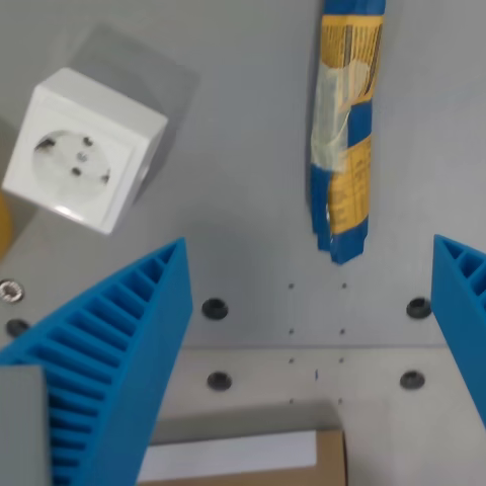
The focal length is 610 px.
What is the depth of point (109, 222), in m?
0.34
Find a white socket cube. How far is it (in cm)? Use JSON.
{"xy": [83, 147], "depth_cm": 33.5}
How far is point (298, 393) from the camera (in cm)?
45.4
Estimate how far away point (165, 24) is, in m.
0.34
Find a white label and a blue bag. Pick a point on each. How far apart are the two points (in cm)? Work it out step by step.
White label: at (245, 456), depth ≈ 44.5 cm
Blue bag: at (343, 132), depth ≈ 33.4 cm
Gap across the image ≈ 22.4 cm
Depth gap = 44.5 - 33.4 = 11.1 cm
Straight-line distance = √(gap across the image² + depth gap²) = √(22.4² + 11.1²) = 25.0 cm
